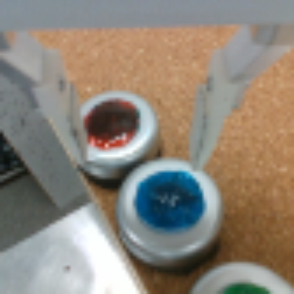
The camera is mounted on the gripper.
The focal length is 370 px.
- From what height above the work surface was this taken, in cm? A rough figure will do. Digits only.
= 25
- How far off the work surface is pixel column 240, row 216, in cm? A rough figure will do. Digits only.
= 0
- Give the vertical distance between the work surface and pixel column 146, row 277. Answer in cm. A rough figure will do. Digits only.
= 0
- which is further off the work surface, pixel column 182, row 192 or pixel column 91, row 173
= pixel column 182, row 192
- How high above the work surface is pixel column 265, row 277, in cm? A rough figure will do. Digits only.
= 3
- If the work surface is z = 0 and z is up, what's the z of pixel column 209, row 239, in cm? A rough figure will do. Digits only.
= 3
